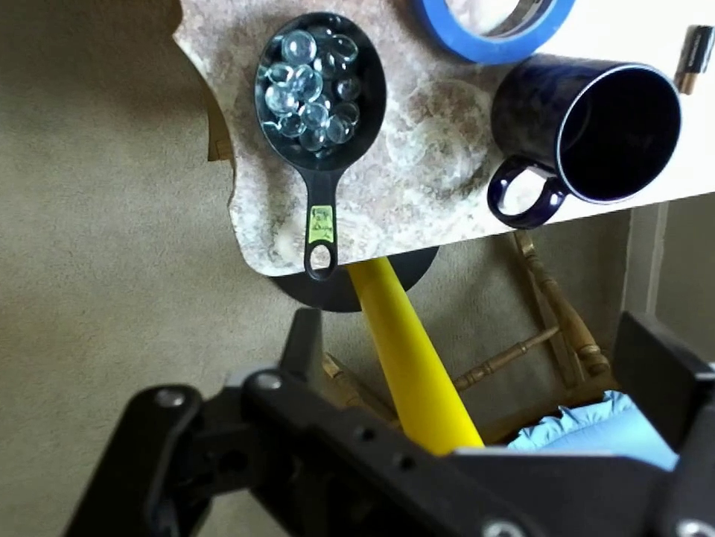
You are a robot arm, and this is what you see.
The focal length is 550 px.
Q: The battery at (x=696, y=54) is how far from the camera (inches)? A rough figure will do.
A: 16 in
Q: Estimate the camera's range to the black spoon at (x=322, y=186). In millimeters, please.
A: 356 mm
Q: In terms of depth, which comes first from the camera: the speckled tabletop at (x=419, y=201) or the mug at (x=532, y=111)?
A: The mug
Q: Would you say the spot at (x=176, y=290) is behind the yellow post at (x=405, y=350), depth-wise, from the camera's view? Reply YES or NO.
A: YES
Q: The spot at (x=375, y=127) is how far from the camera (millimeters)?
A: 352 mm
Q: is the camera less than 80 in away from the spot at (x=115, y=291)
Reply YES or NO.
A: YES
